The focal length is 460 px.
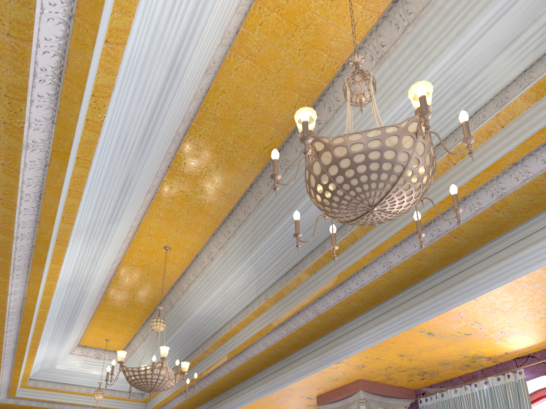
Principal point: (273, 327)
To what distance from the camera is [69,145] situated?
331 cm

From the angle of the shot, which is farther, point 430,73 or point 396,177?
point 430,73

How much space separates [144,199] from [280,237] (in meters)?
1.59

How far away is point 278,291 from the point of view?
5798mm

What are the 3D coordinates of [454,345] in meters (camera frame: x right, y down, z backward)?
(2.05, 0.21, -5.15)

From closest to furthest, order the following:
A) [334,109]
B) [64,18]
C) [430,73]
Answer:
[64,18], [430,73], [334,109]

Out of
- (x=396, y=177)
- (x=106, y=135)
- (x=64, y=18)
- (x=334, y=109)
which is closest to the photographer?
(x=396, y=177)

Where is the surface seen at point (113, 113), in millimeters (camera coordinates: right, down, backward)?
(-1247, -1674, -3577)

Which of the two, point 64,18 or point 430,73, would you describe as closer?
point 64,18

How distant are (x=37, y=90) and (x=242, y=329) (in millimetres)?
4404

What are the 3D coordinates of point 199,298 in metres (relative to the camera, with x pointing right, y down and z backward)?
(-1.12, -0.43, -6.90)

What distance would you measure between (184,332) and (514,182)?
18.5 feet

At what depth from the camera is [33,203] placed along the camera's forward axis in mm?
3840

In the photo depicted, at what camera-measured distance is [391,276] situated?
483 cm

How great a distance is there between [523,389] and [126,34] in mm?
5167

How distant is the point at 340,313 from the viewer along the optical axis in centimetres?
567

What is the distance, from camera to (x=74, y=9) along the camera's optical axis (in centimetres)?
244

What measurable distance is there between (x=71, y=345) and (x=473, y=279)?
763cm

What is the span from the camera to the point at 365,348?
5.26 meters

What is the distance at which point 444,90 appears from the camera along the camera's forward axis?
11.5 feet

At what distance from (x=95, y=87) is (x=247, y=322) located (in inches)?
156

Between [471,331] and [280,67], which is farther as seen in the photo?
[471,331]

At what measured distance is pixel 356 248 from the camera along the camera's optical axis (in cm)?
473
